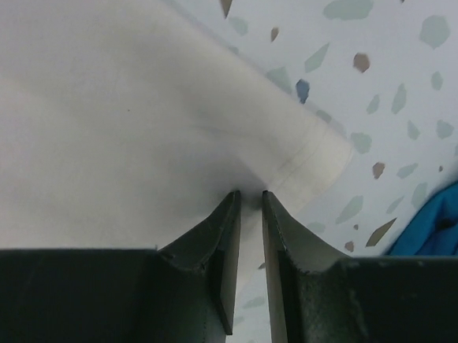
Prompt: Does the cloth near (456, 224) appear on the right-hand side relative to the gripper? Yes or no?
Response: Yes

Prompt: Along the gripper's forward direction, how far do the fingertips have left to the cloth near (456, 224)? Report lengths in mm.
Response: Approximately 10 mm.

